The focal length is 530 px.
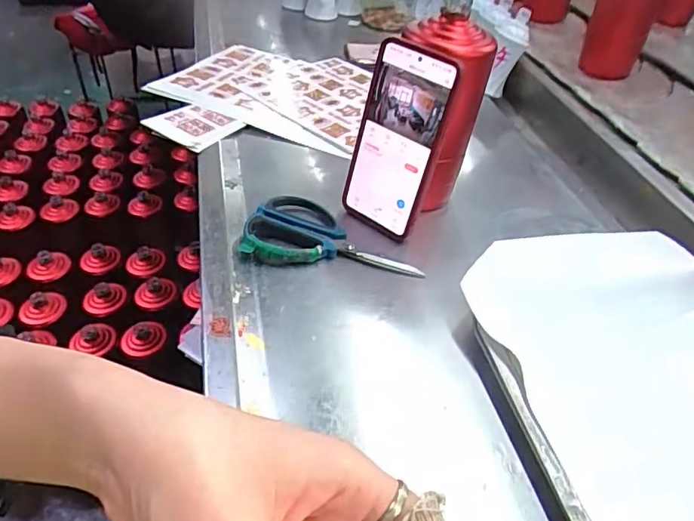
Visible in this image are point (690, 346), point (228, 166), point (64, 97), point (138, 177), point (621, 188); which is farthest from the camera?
point (64, 97)

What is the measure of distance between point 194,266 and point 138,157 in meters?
0.430

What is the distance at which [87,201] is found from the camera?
3.932ft

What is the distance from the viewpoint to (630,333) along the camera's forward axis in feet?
1.491

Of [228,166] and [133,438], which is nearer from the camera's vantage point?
[133,438]

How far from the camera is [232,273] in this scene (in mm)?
458

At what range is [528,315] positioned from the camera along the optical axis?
47.0cm

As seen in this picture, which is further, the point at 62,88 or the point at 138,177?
the point at 62,88

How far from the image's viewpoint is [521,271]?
463 mm

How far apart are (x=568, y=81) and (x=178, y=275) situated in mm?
791

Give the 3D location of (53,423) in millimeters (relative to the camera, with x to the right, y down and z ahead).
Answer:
(-112, 62, 204)

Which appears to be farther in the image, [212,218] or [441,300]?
[212,218]

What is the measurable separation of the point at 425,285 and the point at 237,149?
293mm

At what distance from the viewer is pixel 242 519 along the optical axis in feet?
0.563

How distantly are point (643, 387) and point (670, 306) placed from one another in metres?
0.072

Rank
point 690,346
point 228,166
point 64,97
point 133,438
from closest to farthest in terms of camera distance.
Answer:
point 133,438 < point 690,346 < point 228,166 < point 64,97

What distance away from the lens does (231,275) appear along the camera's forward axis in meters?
0.456

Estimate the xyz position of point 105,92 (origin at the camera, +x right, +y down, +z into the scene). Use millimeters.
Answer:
(-838, -582, 1854)

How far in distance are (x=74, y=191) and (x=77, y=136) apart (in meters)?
0.240

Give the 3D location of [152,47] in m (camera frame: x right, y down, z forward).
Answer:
(-0.565, -0.620, 1.556)

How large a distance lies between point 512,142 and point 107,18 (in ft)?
4.158

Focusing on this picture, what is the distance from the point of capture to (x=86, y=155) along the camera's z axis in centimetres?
136.9

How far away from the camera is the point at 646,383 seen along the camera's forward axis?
0.454m
